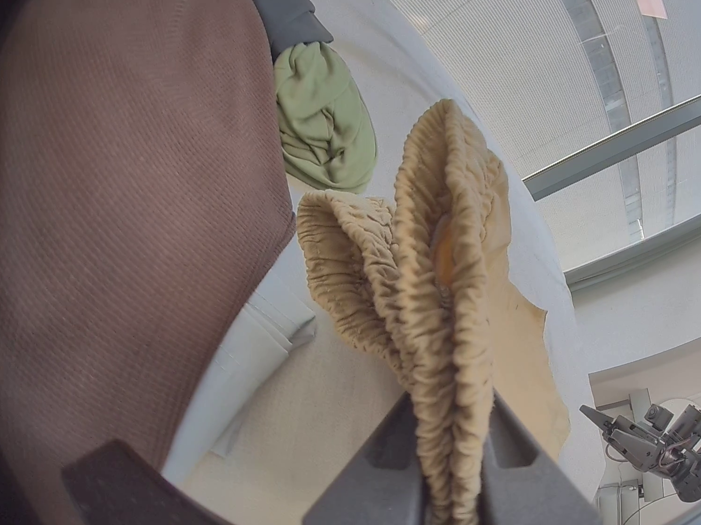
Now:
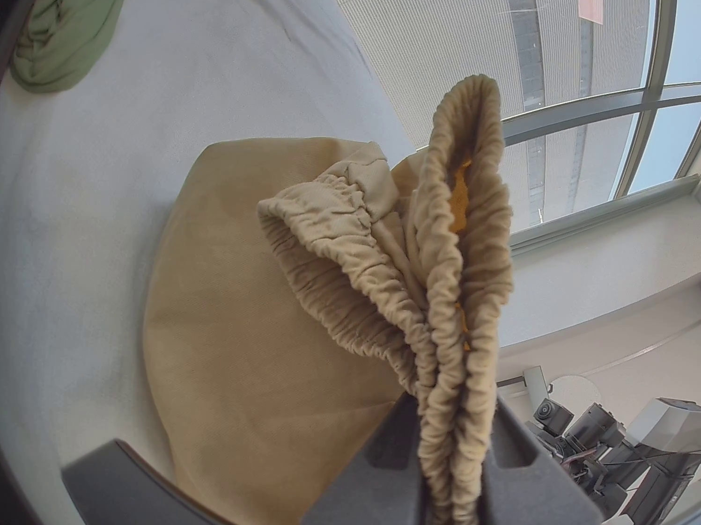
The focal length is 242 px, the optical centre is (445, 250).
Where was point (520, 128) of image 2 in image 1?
[611, 151]
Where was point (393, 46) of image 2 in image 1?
[489, 94]
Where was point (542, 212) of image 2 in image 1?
[643, 228]
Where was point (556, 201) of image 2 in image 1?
[656, 215]
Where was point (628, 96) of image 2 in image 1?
out of view
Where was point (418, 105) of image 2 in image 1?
[518, 143]
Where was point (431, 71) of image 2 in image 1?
[525, 111]
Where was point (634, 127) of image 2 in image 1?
out of view
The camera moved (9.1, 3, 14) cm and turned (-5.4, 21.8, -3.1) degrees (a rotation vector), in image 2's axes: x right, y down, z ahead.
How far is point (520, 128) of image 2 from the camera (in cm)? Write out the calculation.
Same point in image 1: (611, 151)
Lens distortion: too large to triangulate
Estimated depth ≈ 124.8 cm
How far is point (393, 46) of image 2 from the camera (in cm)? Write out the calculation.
Same point in image 1: (489, 94)
Lens distortion: too large to triangulate
Estimated depth ≈ 84.7 cm
